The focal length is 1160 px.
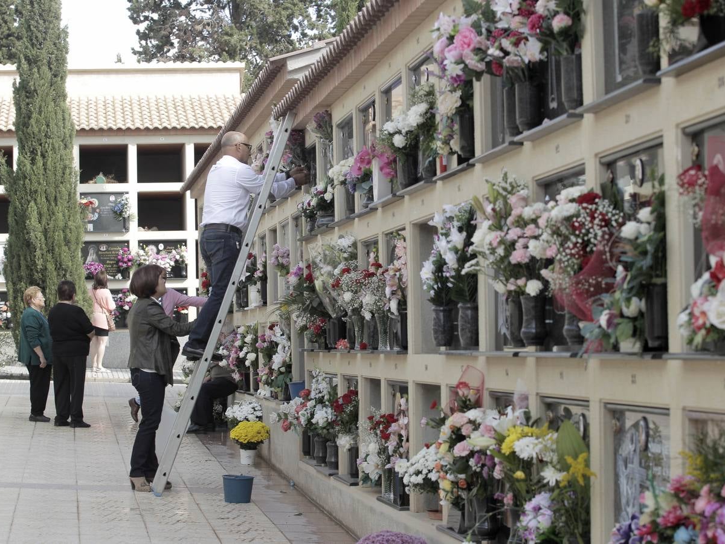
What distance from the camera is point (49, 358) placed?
12472mm

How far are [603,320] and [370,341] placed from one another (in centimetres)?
361

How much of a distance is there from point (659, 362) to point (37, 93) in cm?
2167

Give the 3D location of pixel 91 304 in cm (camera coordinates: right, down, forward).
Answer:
(-553, 67, 2353)

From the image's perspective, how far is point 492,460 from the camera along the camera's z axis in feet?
14.8

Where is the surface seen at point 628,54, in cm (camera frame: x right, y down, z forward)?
(87, -71, 380)

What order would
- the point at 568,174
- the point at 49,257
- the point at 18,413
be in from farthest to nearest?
the point at 49,257 > the point at 18,413 > the point at 568,174

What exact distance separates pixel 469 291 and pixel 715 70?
2154mm

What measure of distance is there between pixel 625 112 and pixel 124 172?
22424 millimetres

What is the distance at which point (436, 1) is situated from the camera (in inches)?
224

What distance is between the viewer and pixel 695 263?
337cm

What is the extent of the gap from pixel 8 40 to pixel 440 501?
34.4 m

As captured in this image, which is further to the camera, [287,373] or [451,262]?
[287,373]

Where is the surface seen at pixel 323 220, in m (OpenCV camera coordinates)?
(-0.28, -0.37, 8.26)

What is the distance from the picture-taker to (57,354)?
1216cm

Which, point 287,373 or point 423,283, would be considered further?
point 287,373

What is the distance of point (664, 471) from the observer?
365cm

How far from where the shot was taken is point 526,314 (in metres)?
4.37

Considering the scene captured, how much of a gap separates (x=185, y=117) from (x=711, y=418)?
73.9 feet

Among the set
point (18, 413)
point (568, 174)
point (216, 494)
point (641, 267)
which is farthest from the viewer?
point (18, 413)

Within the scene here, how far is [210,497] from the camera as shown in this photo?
8.31 meters

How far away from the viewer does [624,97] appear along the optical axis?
373cm

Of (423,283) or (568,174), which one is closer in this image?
(568,174)
